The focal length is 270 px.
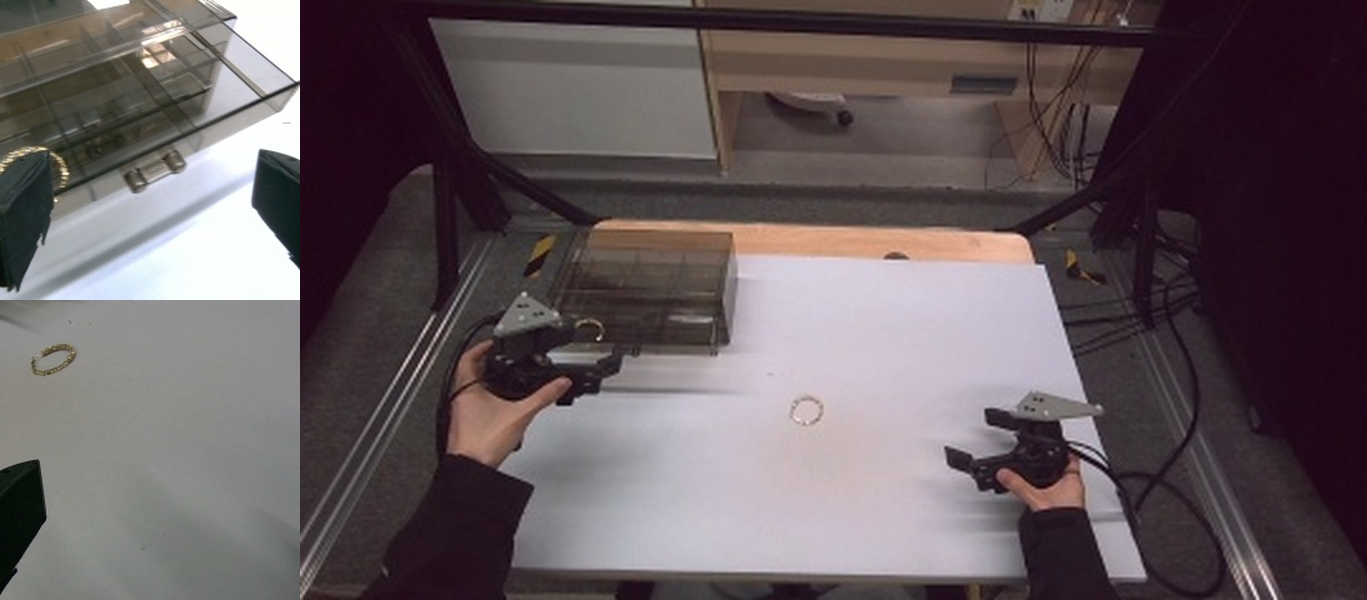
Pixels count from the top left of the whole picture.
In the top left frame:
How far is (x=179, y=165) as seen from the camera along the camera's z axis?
0.15 metres

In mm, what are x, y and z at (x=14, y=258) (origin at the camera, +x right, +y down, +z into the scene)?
(-34, 27, 65)

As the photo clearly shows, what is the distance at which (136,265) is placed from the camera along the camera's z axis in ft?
0.65

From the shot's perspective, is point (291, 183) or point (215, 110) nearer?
point (291, 183)

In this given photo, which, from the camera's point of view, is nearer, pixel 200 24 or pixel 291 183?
pixel 291 183

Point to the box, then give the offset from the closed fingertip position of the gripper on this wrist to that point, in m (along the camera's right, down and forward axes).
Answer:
[78,99], offset (-0.049, -0.041, 0.069)

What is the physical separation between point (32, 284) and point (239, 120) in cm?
17.8

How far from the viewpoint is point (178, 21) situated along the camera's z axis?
8.10 inches

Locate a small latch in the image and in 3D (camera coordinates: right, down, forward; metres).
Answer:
(157,169), at (0.003, 0.011, 0.150)

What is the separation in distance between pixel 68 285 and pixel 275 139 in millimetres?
228

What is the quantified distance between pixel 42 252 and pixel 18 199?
0.499ft

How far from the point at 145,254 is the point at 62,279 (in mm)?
63

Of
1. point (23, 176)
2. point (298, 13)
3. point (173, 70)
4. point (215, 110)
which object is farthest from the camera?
point (298, 13)

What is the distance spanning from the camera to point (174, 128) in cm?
27.6

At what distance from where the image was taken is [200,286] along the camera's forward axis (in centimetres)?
19.3

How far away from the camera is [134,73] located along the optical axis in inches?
7.65

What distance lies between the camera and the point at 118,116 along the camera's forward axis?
0.22 metres

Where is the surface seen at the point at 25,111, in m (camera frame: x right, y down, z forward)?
(-0.080, -0.025, 0.167)

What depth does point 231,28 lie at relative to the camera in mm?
211
